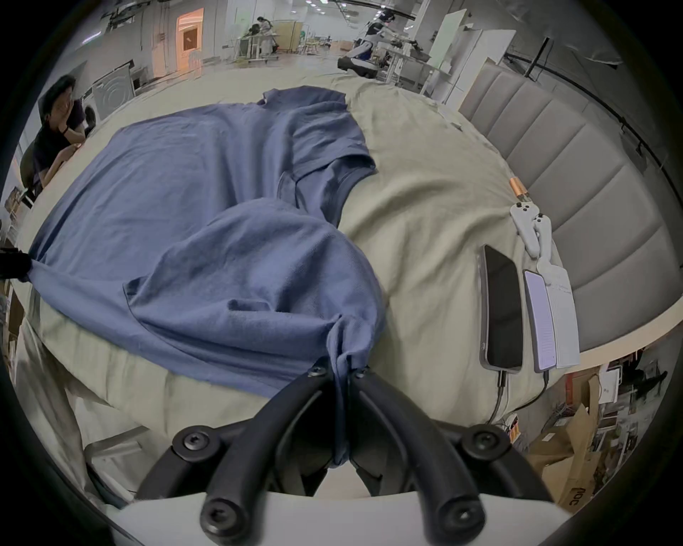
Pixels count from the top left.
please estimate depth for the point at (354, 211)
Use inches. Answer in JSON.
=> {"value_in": 8.3}
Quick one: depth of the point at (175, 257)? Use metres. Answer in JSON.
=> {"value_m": 0.140}
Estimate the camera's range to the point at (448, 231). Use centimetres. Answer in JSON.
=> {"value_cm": 23.1}
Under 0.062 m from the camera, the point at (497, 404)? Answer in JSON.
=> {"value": false}
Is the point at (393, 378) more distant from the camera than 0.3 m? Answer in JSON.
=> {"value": false}
